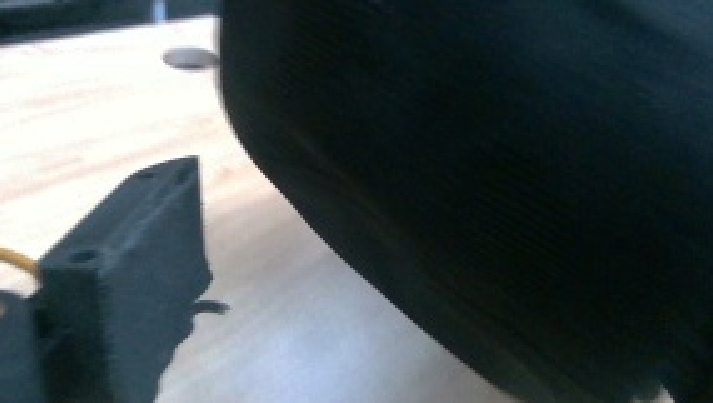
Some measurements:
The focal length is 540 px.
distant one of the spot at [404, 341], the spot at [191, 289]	spot at [404, 341]
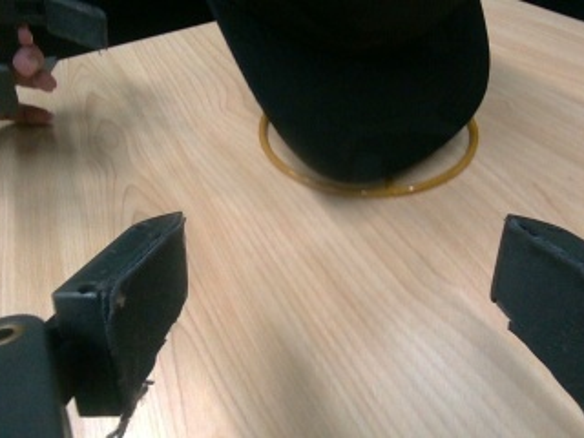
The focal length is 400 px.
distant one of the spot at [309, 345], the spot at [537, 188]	spot at [537, 188]
